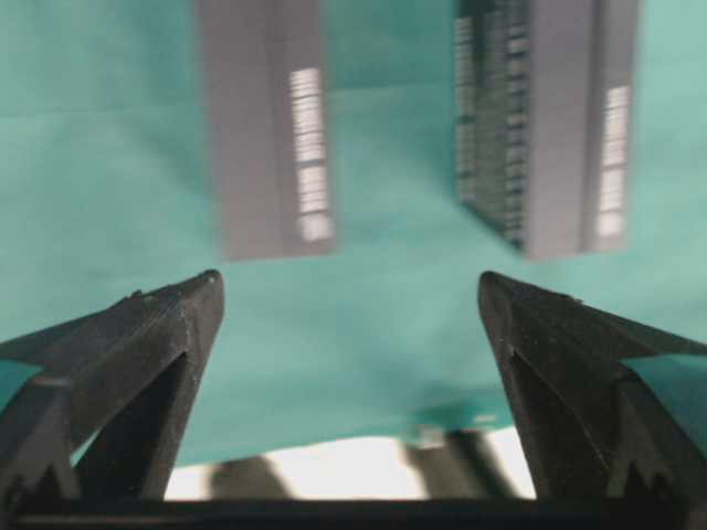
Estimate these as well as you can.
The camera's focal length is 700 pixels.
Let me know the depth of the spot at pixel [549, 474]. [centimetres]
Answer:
12.5 centimetres
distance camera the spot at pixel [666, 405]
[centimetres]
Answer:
9.0 centimetres
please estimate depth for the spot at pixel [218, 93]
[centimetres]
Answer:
28.7 centimetres
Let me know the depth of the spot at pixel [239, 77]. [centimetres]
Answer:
28.6 centimetres
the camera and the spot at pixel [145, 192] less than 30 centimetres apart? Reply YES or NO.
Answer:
NO
